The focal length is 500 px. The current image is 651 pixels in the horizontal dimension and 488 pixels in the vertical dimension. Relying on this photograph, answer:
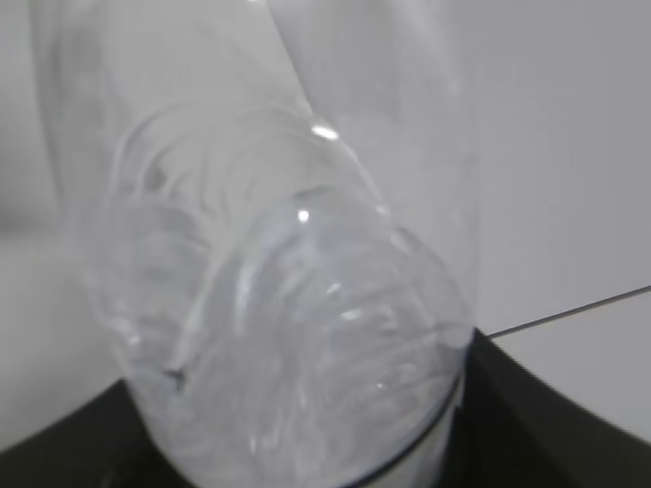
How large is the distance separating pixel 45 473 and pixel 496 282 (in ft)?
1.179

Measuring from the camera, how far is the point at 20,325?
0.186 meters

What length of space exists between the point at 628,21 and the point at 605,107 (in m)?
0.055

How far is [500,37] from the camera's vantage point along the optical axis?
1.198 ft

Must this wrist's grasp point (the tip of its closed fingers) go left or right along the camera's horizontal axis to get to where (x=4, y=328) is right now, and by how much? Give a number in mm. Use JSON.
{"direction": "left", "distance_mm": 115}

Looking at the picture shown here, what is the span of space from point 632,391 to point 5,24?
0.428 meters

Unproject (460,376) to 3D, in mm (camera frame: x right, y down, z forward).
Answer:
(24, 27, 91)

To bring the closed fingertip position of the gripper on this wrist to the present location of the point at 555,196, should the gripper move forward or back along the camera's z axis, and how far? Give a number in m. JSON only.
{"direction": "forward", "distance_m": 0.235}

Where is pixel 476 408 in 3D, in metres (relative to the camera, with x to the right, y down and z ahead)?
(0.024, 0.030, 0.081)

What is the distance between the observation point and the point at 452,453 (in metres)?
0.097

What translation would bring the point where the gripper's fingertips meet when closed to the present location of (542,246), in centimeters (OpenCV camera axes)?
(15.7, -1.0, 24.2)

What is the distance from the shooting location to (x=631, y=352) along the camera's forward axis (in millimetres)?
340

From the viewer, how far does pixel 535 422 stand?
0.071 meters

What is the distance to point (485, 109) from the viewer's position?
37.6 centimetres

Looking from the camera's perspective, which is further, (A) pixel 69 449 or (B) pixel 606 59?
(B) pixel 606 59

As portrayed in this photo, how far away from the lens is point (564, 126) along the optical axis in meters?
0.350

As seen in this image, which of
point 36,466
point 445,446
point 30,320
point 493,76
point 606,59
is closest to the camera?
point 36,466

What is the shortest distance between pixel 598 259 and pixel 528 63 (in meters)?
0.146

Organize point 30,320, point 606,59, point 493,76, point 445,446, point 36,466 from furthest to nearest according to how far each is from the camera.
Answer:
point 493,76
point 606,59
point 30,320
point 445,446
point 36,466

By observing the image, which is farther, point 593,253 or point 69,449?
point 593,253

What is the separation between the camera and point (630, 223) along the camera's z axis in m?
0.334

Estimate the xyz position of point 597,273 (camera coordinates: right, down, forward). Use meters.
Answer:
(0.186, 0.033, 0.346)

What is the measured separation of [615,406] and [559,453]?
1.138 ft

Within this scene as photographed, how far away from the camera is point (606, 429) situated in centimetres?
6.9

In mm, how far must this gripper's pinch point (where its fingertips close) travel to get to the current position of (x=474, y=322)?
296

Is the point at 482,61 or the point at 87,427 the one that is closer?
the point at 87,427

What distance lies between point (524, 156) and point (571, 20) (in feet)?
0.309
